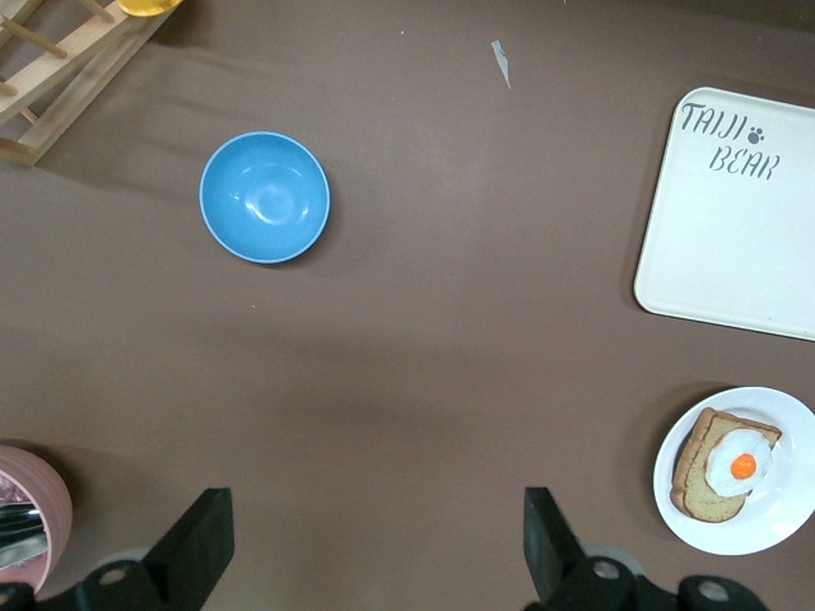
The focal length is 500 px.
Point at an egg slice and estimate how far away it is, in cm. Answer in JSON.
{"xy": [740, 461], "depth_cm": 58.8}
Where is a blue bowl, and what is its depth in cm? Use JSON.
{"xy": [264, 196], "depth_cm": 54.6}
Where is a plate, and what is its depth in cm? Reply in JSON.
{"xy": [779, 505], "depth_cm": 61.6}
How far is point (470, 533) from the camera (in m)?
0.63
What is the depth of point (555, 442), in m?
0.62
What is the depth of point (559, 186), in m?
0.57
